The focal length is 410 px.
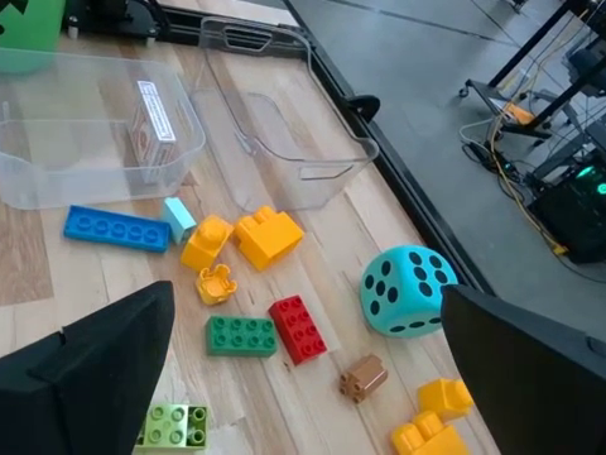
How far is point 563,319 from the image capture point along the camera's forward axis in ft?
7.969

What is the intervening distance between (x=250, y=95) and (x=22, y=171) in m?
0.392

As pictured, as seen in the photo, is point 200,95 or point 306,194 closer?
point 306,194

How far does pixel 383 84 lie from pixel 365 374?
3.125 meters

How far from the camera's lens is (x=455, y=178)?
2827 mm

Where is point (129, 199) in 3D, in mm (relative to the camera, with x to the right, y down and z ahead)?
(-189, -31, 433)

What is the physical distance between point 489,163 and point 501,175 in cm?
12.5

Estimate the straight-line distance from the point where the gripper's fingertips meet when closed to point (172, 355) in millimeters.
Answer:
294

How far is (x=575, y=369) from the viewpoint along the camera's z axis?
0.069m

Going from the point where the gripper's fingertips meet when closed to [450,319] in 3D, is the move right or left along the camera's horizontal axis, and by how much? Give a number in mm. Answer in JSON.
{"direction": "right", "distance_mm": 35}

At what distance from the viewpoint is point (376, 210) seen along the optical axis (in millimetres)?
626

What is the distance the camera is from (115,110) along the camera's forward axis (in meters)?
0.503

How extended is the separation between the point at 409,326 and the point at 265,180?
0.844 ft

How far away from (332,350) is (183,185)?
256mm

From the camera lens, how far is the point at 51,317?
0.330 metres

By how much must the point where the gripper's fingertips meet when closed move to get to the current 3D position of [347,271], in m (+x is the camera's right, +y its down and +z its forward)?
(0.053, 0.036, 0.414)

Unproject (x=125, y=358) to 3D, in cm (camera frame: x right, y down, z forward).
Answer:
(-3.4, 2.5, 7.7)

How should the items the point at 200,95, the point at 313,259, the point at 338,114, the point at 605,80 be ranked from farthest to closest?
the point at 605,80, the point at 338,114, the point at 200,95, the point at 313,259

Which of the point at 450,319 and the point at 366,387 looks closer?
the point at 450,319

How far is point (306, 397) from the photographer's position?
39.7 centimetres

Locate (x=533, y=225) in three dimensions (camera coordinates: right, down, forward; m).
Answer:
(1.565, -0.013, 2.916)

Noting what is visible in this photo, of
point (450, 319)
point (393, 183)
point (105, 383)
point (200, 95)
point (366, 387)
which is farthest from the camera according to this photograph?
point (393, 183)

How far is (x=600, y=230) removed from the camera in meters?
2.708

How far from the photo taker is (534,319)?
3.38 inches

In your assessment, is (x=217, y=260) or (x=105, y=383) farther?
(x=217, y=260)

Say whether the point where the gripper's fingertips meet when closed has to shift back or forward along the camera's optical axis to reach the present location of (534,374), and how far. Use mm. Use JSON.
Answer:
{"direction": "back", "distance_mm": 32}

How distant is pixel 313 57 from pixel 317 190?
381 millimetres
